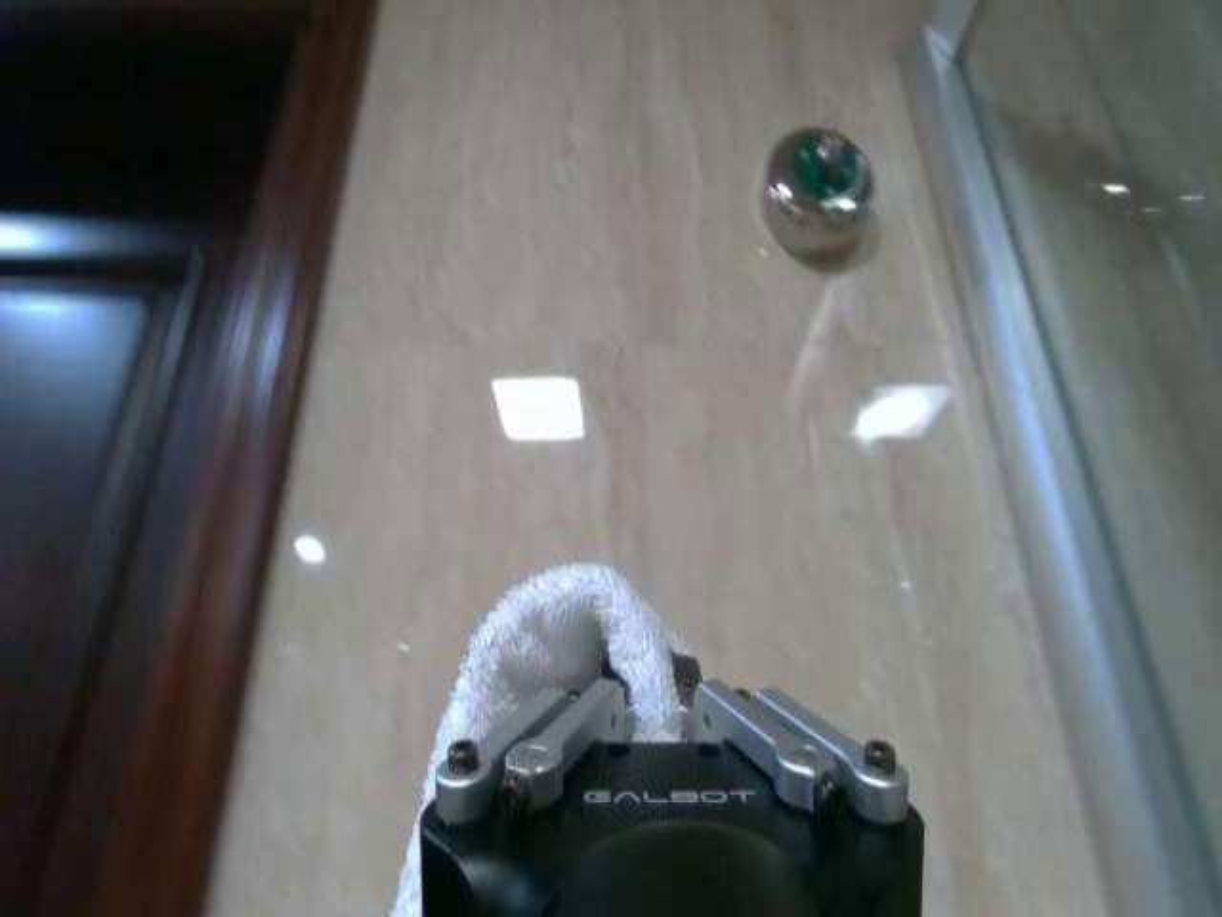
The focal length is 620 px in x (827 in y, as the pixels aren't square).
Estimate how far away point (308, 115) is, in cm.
55.9
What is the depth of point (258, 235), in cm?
49.8
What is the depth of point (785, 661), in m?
0.410
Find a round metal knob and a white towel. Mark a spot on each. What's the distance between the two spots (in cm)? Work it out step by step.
Round metal knob: pixel (821, 180), depth ≈ 52.3 cm
White towel: pixel (575, 616), depth ≈ 18.9 cm
Offset in the image plane ≈ 28.4 cm
Depth offset = 52.3 − 18.9 = 33.4 cm
Total distance = √(offset in the image plane² + depth offset²) = √(28.4² + 33.4²) = 43.8 cm
